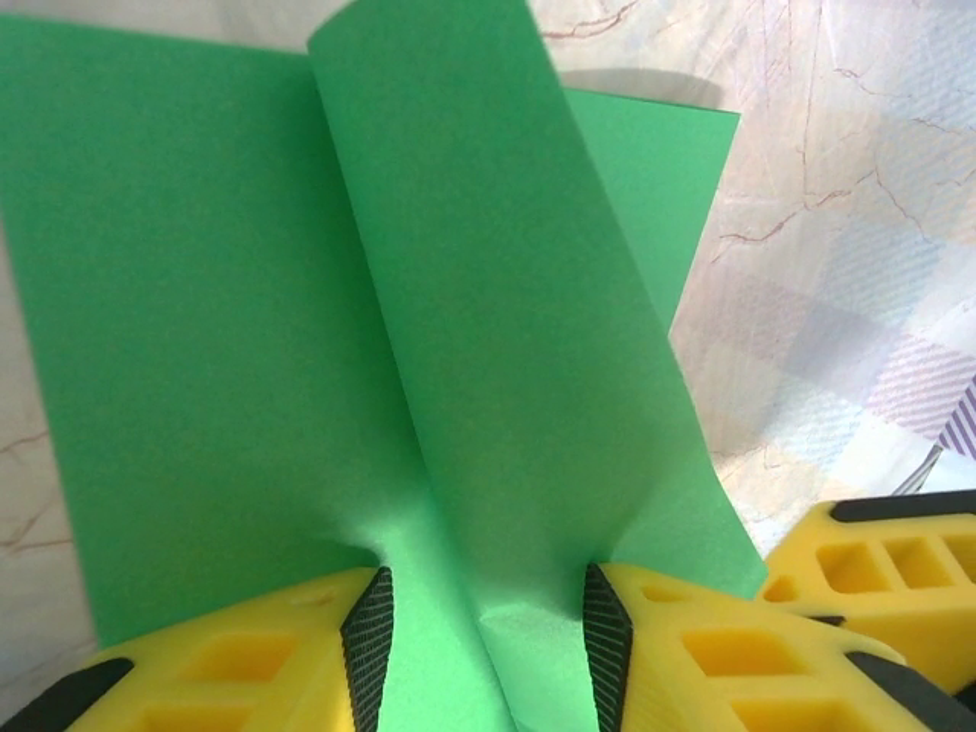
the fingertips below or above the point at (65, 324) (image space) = below
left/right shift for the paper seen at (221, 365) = left: 2.7 cm
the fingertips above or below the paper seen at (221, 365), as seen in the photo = below
